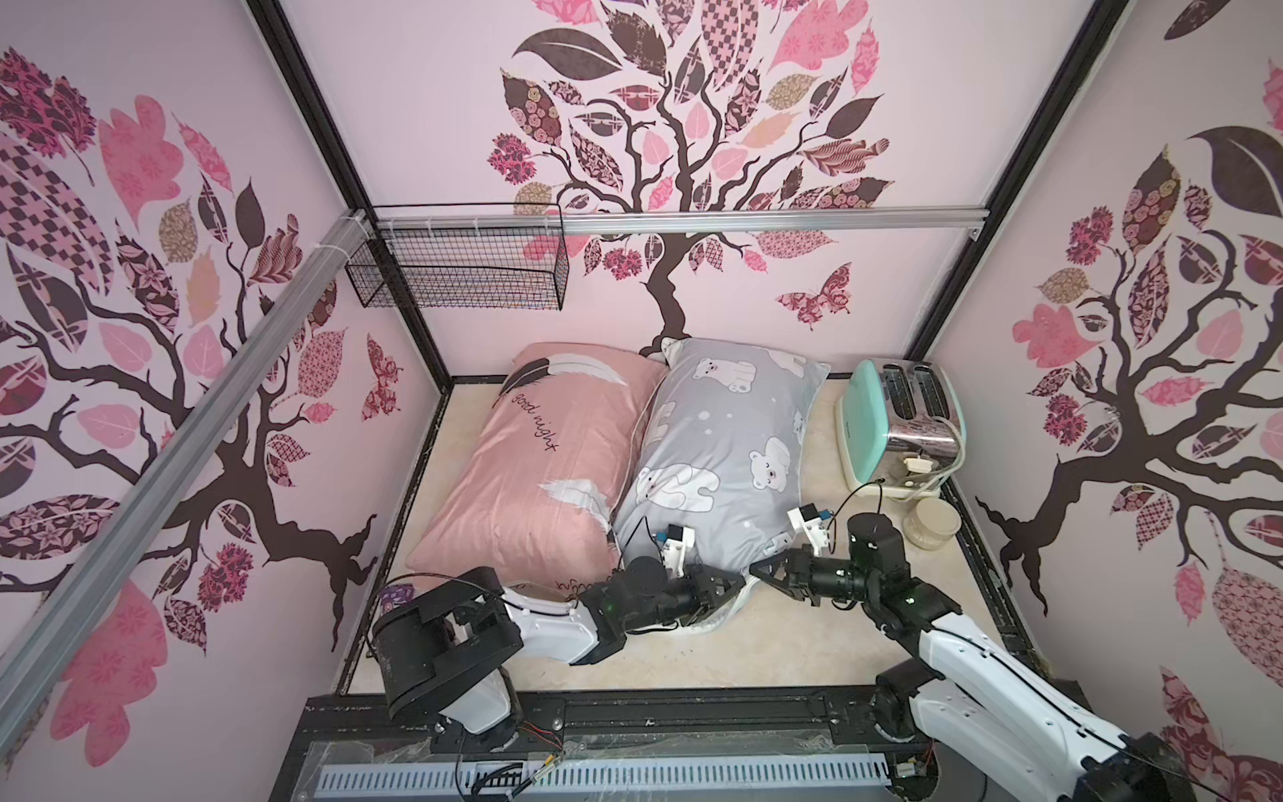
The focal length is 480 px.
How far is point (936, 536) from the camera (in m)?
0.906
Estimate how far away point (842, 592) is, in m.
0.685
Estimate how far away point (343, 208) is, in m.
0.885
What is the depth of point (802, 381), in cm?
108.1
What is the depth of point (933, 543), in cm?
92.3
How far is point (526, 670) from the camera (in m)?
0.809
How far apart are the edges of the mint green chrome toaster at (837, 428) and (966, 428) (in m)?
0.249
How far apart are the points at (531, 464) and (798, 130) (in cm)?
75.8
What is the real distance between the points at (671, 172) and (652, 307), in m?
0.311
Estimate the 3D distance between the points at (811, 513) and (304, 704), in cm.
86.4
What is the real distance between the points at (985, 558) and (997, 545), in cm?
3.5
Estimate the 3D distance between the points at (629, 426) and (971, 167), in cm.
82.0
